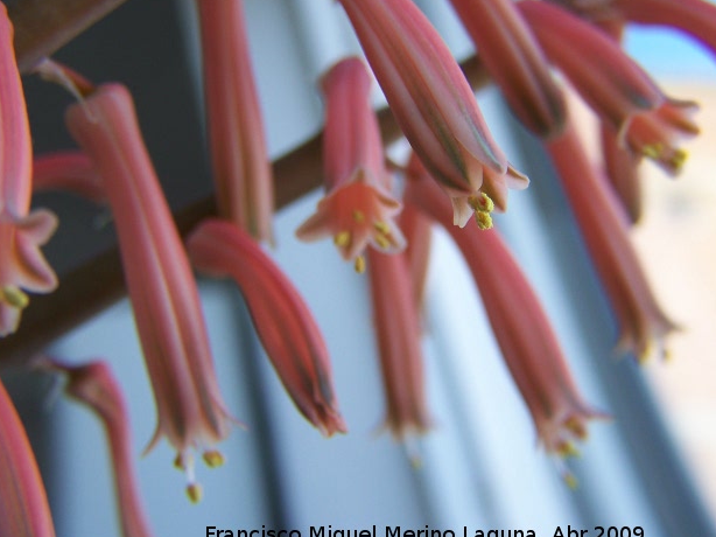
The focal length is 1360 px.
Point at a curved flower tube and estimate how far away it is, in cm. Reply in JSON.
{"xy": [154, 280], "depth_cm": 11.3}
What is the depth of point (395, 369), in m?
0.144
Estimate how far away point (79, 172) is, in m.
0.129
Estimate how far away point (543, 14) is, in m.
0.128
